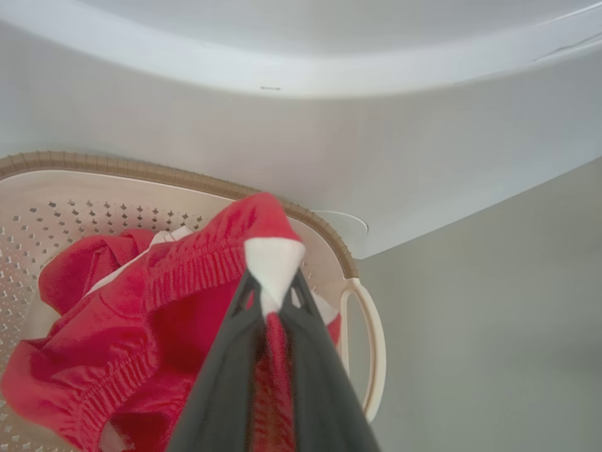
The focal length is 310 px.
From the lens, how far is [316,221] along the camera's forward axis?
24.6 cm

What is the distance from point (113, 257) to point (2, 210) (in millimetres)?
80

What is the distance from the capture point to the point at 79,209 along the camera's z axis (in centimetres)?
22.0

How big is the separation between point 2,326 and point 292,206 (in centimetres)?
23.1

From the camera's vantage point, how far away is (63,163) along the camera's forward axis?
18.9cm

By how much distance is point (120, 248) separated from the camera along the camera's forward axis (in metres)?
0.24

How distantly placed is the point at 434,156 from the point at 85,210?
25.2 centimetres

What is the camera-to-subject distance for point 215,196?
222 mm

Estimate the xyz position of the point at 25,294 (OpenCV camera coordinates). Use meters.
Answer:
(-0.215, 0.053, 0.213)

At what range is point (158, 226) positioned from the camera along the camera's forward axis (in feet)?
0.81

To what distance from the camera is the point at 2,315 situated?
0.19m

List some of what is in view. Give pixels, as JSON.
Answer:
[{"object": "clothes", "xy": [273, 251]}]

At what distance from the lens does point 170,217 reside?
23.8 centimetres

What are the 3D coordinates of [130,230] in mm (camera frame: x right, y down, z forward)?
(-145, 3, 248)
